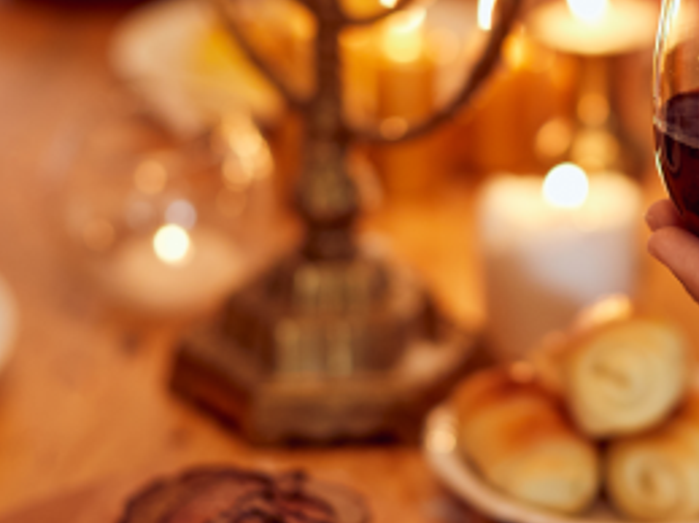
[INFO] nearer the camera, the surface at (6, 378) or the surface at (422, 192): surface at (6, 378)
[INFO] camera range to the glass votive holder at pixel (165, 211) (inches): 42.3
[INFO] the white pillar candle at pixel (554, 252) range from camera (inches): 40.0
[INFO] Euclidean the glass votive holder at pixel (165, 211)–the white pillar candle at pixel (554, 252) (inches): 6.9
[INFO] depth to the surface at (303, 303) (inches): 38.4
